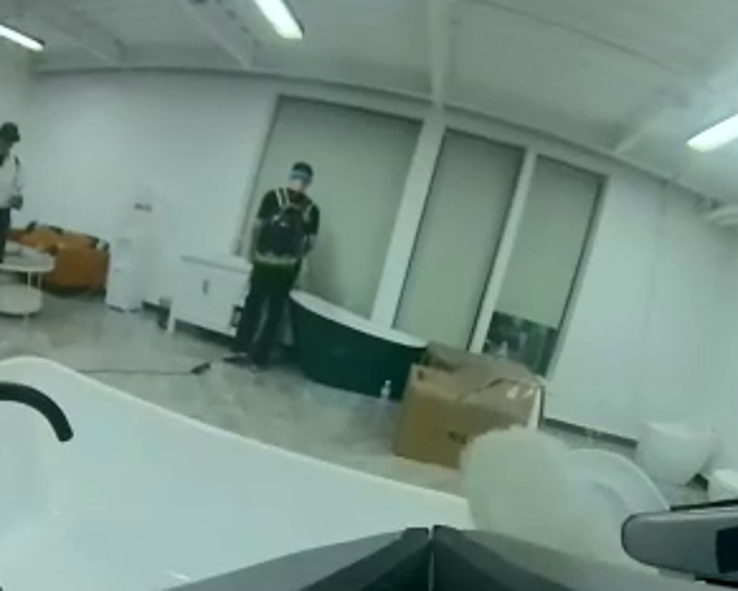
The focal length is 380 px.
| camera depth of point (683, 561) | 0.4 feet. |
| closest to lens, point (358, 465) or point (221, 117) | Point (358, 465). |
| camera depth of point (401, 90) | 10.9 feet. |
